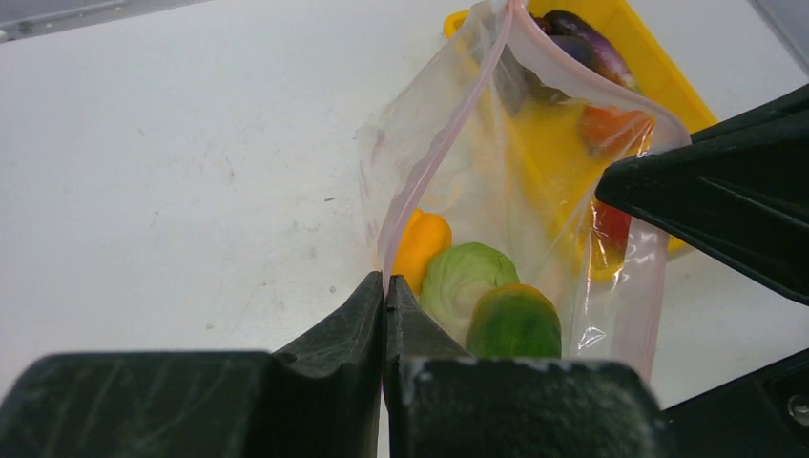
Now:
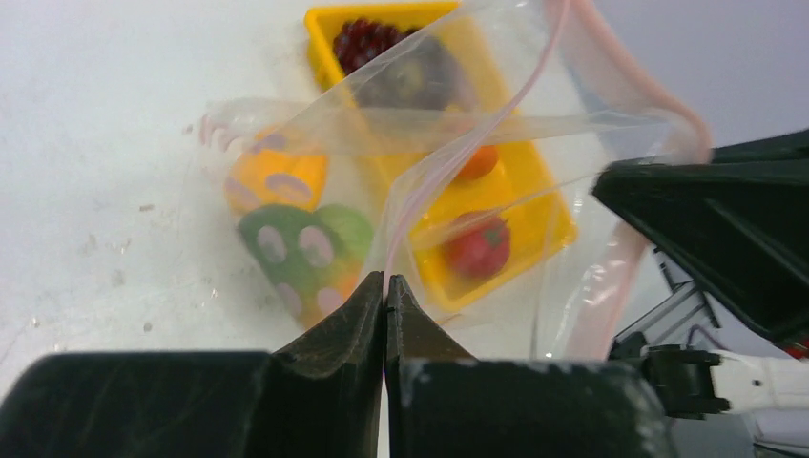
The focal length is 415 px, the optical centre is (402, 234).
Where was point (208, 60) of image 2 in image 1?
[369, 79]
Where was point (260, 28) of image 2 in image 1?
[409, 44]
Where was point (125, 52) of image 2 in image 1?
[312, 85]
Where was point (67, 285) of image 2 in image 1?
[280, 257]
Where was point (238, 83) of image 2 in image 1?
[393, 93]
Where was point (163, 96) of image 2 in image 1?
[338, 113]
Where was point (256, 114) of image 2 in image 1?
[408, 117]
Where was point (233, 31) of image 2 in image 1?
[387, 52]
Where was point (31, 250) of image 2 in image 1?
[259, 233]
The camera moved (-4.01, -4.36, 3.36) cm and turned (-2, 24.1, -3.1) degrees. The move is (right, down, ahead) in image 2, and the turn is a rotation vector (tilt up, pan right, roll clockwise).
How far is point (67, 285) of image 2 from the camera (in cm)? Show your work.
Same point in image 1: (280, 257)
Lens distortion: small
Without the rotation = (280, 257) rotated by (2, -24.1, 3.1) degrees = (47, 232)
Parallax in y = 232 − 285 = -53 px
Pixels from centre = 232 − 234 = -2 px
Depth = (focal length × move down − pixels from centre × move ahead) ÷ parallax = (415 × (-4.36) − (-2) × 3.36) ÷ (-53) = (-1809.4 − (-6.72)) ÷ (-53) = -1802.68 ÷ (-53) = 34.0 cm
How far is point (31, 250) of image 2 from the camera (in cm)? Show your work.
Same point in image 1: (259, 233)
Lens distortion: small
Without the rotation = (259, 233) rotated by (2, -24.1, 3.1) degrees = (14, 200)
Parallax in y = 200 − 250 = -50 px
Pixels from centre = 200 − 234 = -34 px
Depth = (focal length × move down − pixels from centre × move ahead) ÷ parallax = (415 × (-4.36) − (-34) × 3.36) ÷ (-50) = (-1809.4 − (-114.24)) ÷ (-50) = -1695.16 ÷ (-50) = 33.9 cm
